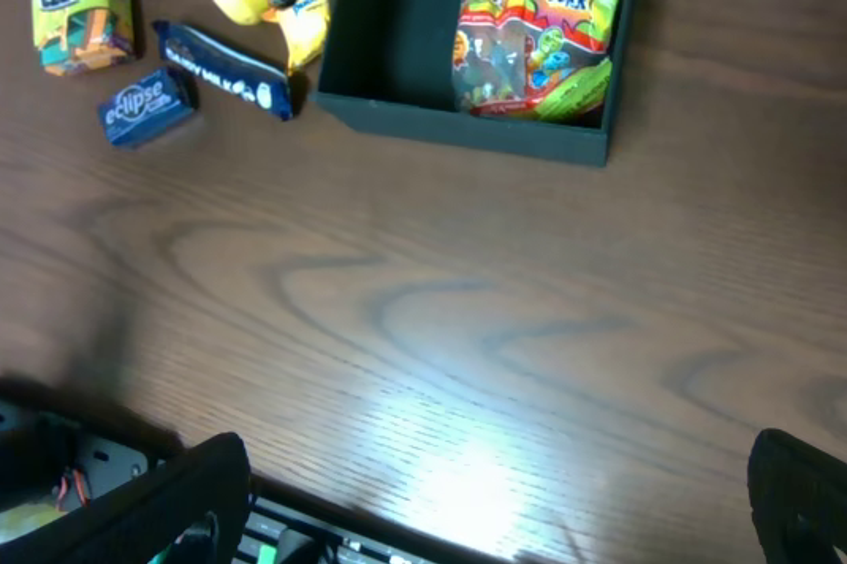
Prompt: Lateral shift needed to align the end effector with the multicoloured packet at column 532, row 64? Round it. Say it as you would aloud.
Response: right by three centimetres

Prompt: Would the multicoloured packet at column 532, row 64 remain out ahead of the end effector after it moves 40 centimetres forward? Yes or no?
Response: no

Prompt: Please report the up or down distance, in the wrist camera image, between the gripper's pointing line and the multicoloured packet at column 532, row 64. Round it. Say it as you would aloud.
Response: up by six centimetres

